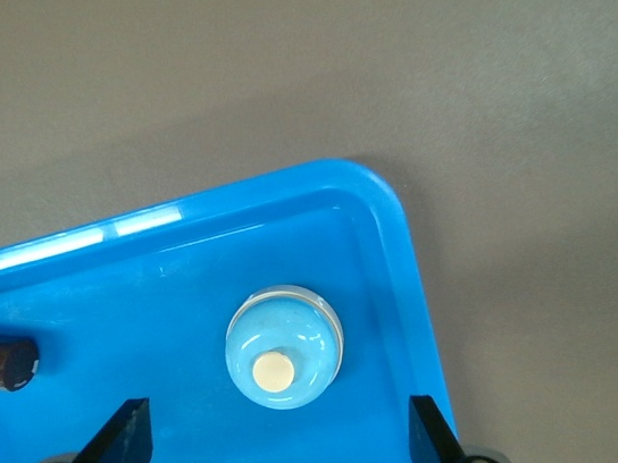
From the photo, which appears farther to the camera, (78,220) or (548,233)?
(78,220)

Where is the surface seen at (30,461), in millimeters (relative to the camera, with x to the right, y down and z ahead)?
(-181, 149, 277)

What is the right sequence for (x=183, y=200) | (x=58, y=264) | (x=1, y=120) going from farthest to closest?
(x=1, y=120), (x=58, y=264), (x=183, y=200)

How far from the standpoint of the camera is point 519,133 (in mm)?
226

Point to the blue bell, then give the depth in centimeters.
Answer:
(283, 345), 21.0 centimeters

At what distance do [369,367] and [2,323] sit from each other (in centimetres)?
22.6

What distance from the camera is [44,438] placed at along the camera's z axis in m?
0.275

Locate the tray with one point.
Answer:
(419, 311)

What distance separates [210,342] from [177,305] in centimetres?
2.9

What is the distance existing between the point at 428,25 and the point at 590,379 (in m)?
0.208

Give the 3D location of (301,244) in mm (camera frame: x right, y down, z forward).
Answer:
(-4, 7, 241)

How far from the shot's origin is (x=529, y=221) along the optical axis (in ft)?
0.756

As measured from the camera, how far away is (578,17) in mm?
217

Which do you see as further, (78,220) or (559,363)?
(78,220)

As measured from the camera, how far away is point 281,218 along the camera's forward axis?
0.787 ft

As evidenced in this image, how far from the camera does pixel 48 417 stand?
0.895ft

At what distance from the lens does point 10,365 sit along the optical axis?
0.815 feet

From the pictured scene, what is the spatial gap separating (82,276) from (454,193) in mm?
218

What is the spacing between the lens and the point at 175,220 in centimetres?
21.5
